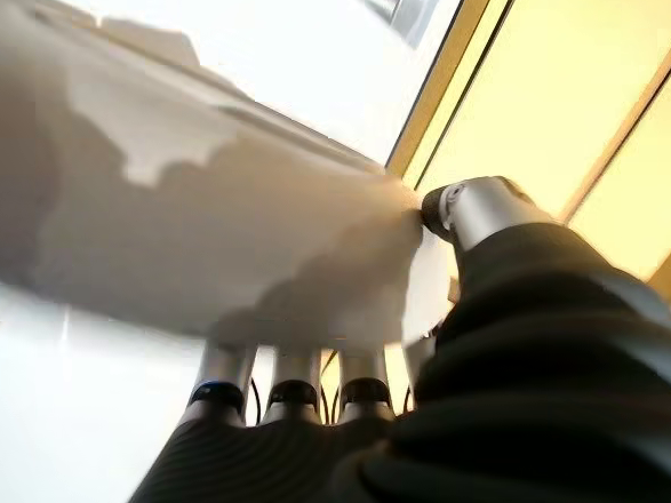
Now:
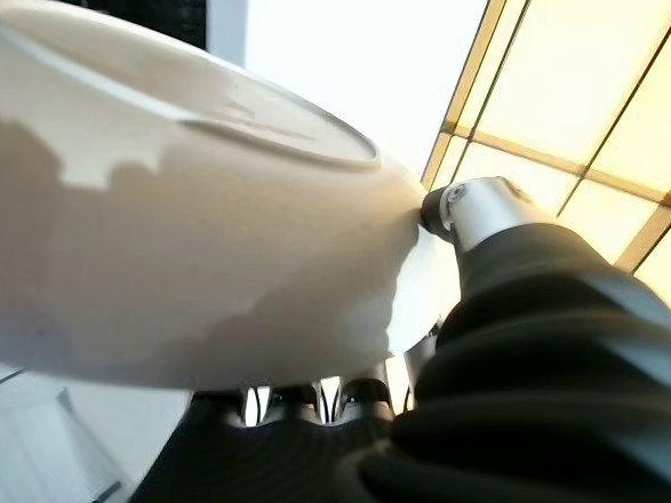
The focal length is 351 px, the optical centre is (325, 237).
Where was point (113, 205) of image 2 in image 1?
moved
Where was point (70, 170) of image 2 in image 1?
moved
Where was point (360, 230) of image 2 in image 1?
moved
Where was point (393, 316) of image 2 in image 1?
moved
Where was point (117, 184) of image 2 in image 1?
moved
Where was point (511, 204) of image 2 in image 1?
on the gripper
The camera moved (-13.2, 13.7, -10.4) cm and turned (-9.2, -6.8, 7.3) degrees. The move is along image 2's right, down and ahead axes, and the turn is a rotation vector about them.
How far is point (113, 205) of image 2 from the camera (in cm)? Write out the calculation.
In image 1: it moved, so can't triangulate
Depth ≈ 6.9 cm
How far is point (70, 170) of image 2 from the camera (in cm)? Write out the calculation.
In image 1: it moved, so can't triangulate
Depth ≈ 6.8 cm
